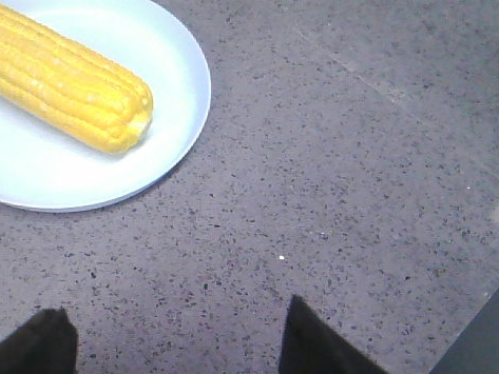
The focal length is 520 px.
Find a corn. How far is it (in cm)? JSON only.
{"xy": [46, 73], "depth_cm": 28.8}
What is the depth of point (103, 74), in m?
0.291
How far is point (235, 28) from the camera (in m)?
0.383
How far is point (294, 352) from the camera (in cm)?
11.2
